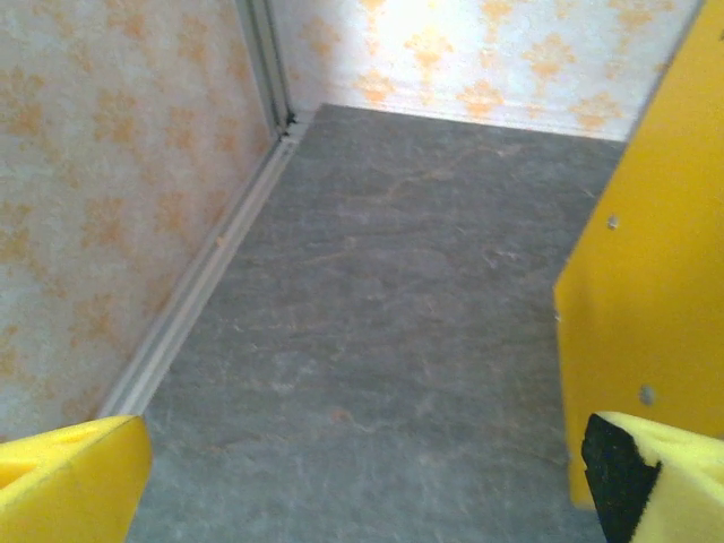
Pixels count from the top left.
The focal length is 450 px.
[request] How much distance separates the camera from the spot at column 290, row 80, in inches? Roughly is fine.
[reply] 25 inches
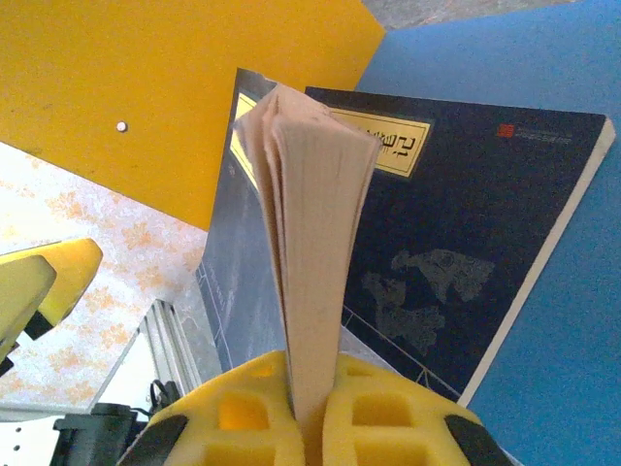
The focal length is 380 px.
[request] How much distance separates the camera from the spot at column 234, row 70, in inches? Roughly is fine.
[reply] 9 inches
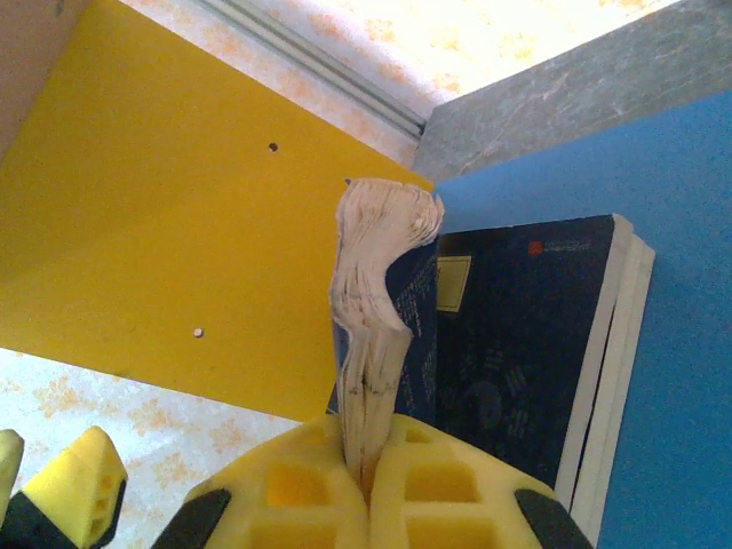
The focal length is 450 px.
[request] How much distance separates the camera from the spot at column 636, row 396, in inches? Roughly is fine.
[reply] 7 inches
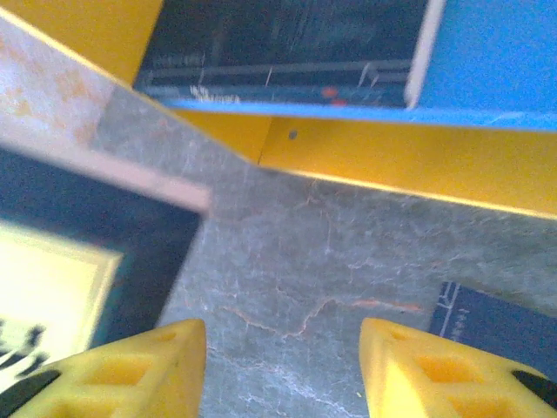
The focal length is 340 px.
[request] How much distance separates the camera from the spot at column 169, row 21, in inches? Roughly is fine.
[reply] 9 inches
